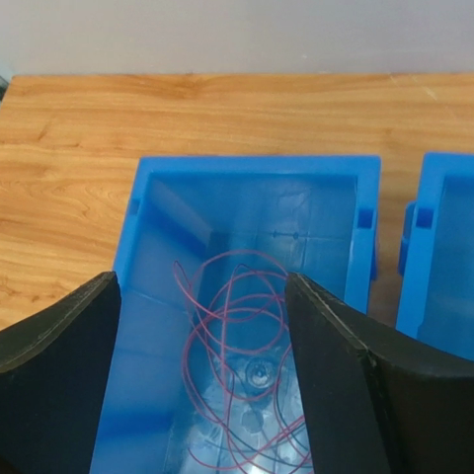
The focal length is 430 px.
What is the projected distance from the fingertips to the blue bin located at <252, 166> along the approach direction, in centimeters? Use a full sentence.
The approach depth from the fingertips to the blue bin located at <252, 166> is about 11.1 cm.
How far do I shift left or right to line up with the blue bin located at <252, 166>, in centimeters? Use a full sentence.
Measured sideways from the fingers, the position of the blue bin located at <252, 166> is 3.0 cm right.
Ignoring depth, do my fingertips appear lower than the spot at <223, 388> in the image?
No.
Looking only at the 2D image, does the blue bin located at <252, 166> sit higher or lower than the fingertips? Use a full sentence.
The blue bin located at <252, 166> is higher in the 2D image.
